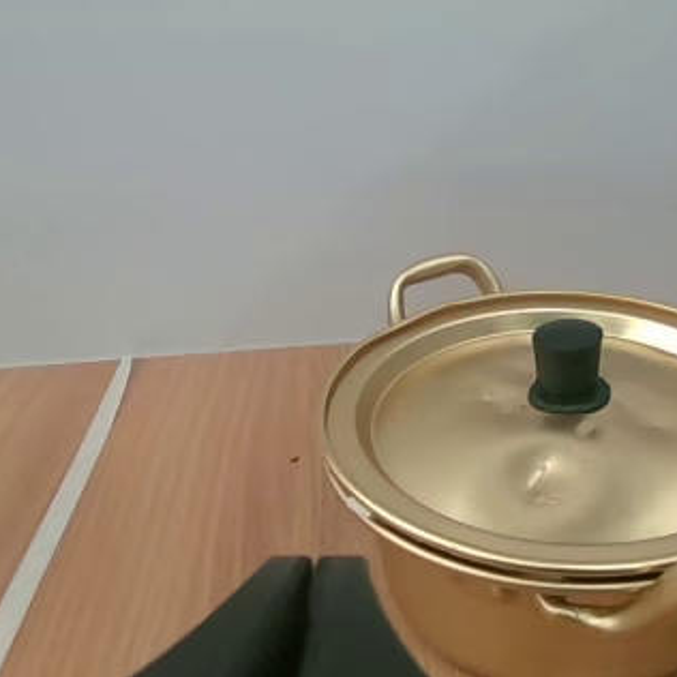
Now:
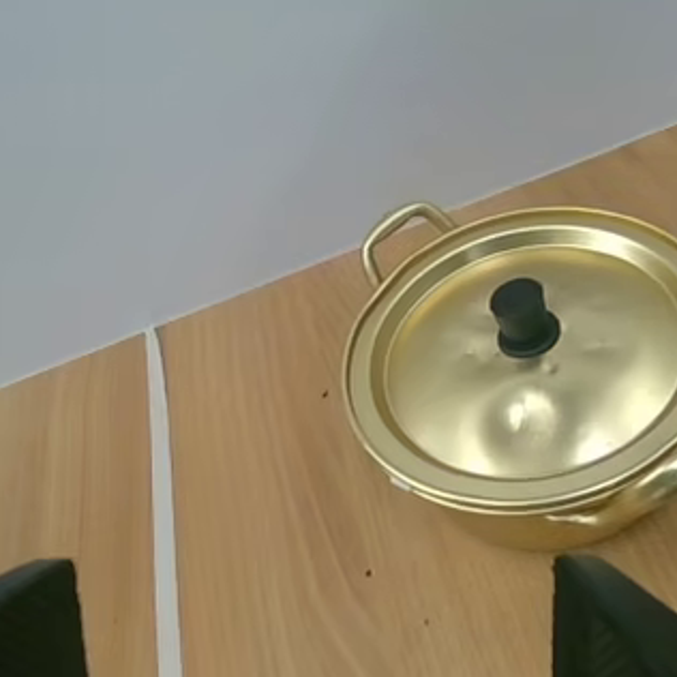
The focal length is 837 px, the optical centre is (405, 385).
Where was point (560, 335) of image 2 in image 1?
[609, 401]
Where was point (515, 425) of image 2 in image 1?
[526, 482]
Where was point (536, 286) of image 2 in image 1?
[596, 329]
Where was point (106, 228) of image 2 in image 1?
[122, 223]
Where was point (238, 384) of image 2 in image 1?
[200, 428]
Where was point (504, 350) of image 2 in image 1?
[534, 402]
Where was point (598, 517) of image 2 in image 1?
[615, 620]
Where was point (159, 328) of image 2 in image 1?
[137, 360]
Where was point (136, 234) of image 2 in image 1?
[151, 242]
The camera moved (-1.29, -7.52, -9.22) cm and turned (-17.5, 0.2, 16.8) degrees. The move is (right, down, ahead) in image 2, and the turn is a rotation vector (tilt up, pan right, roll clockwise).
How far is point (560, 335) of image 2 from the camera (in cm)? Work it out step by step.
In image 1: (609, 401)
Lens distortion: small
Without the rotation = (609, 401) rotated by (17.5, -0.2, -16.8) degrees = (574, 78)
Disparity in y = 78 - 335 = -257 px
Pixels from centre = 78 - 385 = -307 px
Depth = (focal length * move down - pixels from centre * move ahead) / disparity = (837 * (-7.52) - (-307) * (-9.22)) / (-257) = (-6294.24 - 2830.54) / (-257) = -9124.78 / (-257) = 35.5 cm
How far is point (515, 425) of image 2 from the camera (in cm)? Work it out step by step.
In image 1: (526, 482)
Lens distortion: small
Without the rotation = (526, 482) rotated by (17.5, -0.2, -16.8) degrees = (511, 188)
Disparity in y = 188 - 425 = -237 px
Pixels from centre = 188 - 385 = -197 px
Depth = (focal length * move down - pixels from centre * move ahead) / disparity = (837 * (-7.52) - (-197) * (-9.22)) / (-237) = (-6294.24 - 1816.34) / (-237) = -8110.58 / (-237) = 34.2 cm
